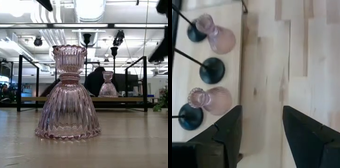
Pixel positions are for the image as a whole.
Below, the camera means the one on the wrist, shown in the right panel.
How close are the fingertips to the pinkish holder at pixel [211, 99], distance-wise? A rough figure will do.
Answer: Around 0.23 m, I'd say.
